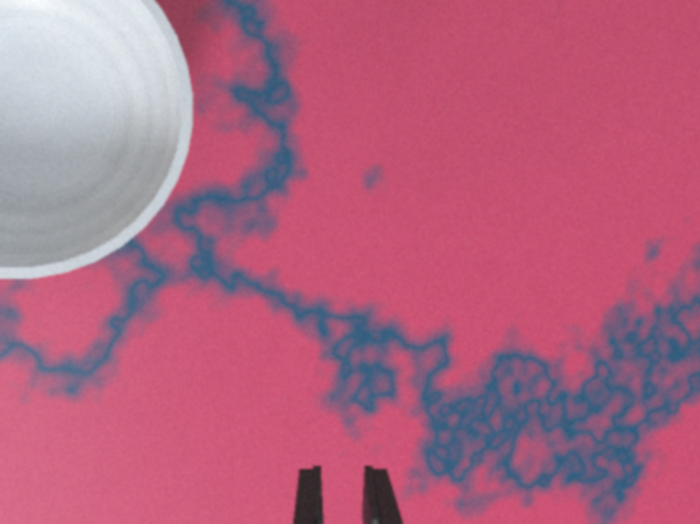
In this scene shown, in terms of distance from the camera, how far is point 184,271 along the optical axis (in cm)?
21.8

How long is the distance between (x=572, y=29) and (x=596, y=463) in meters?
0.163

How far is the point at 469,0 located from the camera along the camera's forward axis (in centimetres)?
23.7

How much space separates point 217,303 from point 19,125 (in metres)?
0.081

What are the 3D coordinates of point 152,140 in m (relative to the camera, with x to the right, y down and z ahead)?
(-0.059, -0.036, 0.198)

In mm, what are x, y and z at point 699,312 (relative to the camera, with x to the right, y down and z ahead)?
(136, 19, 280)

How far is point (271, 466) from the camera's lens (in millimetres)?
234

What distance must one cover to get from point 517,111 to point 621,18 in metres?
0.054

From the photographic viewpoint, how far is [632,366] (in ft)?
0.898

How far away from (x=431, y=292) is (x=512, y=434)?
64 millimetres

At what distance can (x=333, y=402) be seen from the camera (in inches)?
9.39

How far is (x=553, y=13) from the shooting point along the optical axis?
247mm

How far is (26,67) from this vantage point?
19.3 cm

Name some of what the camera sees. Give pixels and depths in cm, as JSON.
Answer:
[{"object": "bowl", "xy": [3, 100], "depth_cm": 19.2}]

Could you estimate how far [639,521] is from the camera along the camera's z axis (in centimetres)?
28.3
